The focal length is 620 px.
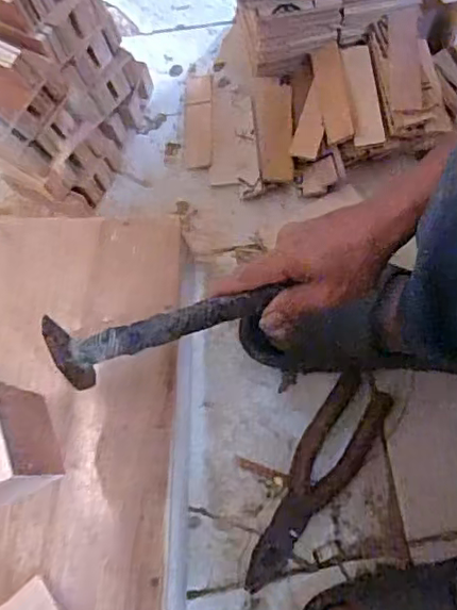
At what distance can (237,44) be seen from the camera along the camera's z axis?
70.8cm

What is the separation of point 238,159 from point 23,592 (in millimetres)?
424

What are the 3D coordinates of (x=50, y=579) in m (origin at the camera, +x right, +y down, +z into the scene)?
(-0.113, 0.175, 0.475)

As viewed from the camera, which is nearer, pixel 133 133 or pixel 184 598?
pixel 184 598

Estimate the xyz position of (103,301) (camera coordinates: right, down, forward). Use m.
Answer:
(-0.098, -0.008, 0.527)

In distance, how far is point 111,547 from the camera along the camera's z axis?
1.568 feet

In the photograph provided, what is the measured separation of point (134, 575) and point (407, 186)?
1.400 ft

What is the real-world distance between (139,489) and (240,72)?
0.463 metres

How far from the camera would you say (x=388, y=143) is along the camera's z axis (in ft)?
2.034

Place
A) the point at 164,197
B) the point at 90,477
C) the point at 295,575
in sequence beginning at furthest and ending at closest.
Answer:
the point at 164,197, the point at 295,575, the point at 90,477

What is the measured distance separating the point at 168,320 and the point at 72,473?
0.415 feet

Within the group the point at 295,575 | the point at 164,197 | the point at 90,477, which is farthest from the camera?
the point at 164,197

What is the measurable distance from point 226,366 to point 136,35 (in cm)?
42.5

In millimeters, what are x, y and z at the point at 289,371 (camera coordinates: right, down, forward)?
(64, 60, 630)

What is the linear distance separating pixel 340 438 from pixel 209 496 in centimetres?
12.9

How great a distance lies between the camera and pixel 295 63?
2.179 ft

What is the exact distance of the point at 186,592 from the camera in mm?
593

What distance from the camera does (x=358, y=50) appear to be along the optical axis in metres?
0.626

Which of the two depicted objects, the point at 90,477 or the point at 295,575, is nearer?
the point at 90,477

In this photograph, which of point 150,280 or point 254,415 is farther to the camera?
point 254,415

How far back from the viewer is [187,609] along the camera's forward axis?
589 mm

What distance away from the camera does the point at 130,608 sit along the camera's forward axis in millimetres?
465

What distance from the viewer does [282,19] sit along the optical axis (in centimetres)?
59.8
